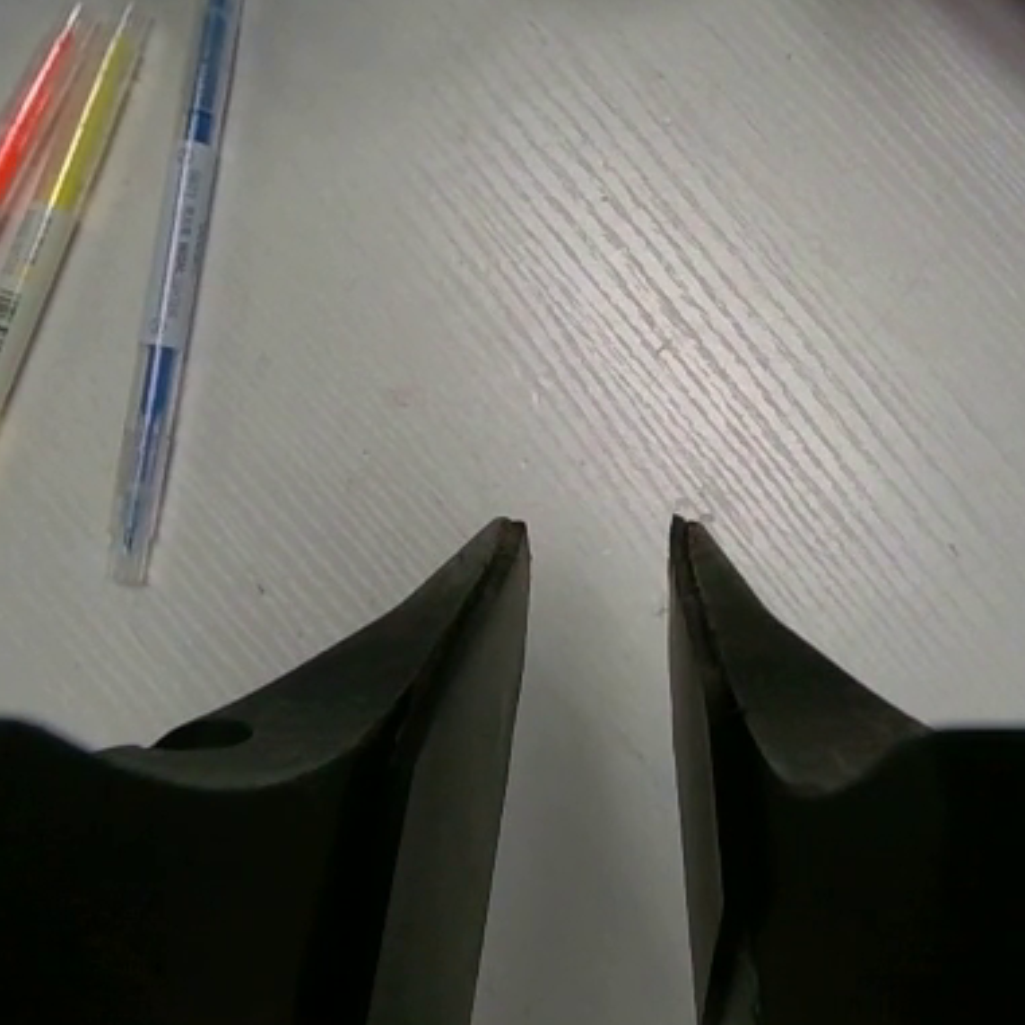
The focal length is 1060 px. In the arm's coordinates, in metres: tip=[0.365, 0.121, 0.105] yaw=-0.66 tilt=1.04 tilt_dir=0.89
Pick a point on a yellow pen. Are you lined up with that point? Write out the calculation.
Yellow pen: pixel (98, 92)
Going straight down, the gripper lands at: (602, 564)
Gap right in the picture ≈ -0.121 m
Gap up in the picture ≈ 0.111 m
Picture right, in the arm's axes = (cos(yaw), sin(yaw)) = (cos(-0.66), sin(-0.66)) = (0.790, -0.613)
Picture up, in the arm's axes = (-sin(yaw), cos(yaw)) = (0.613, 0.790)
Move = gap right · picture right + gap up · picture up = -0.121 · (0.790, -0.613) + 0.111 · (0.613, 0.790) = (-0.028, 0.162) m
Goal = tip + move = (0.365, 0.121) + (-0.028, 0.162) = (0.337, 0.283) m
Length of the move = √((-0.028)² + 0.162²) = 0.164 m
Lined up (within 0.02 m)? 0.164 ≥ 0.02, so no
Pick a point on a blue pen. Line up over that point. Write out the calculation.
Blue pen: pixel (184, 232)
Going straight down, the gripper lands at: (602, 564)
Gap right in the picture ≈ -0.099 m
Gap up in the picture ≈ 0.077 m
Picture right, in the arm's axes = (cos(yaw), sin(yaw)) = (cos(-0.66), sin(-0.66)) = (0.790, -0.613)
Picture up, in the arm's axes = (-sin(yaw), cos(yaw)) = (0.613, 0.790)
Move = gap right · picture right + gap up · picture up = -0.099 · (0.790, -0.613) + 0.077 · (0.613, 0.790) = (-0.031, 0.122) m
Goal = tip + move = (0.365, 0.121) + (-0.031, 0.122) = (0.334, 0.243) m
Length of the move = √((-0.031)² + 0.122²) = 0.126 m
Lined up to begin with (within 0.02 m)? 0.126 ≥ 0.02, so no
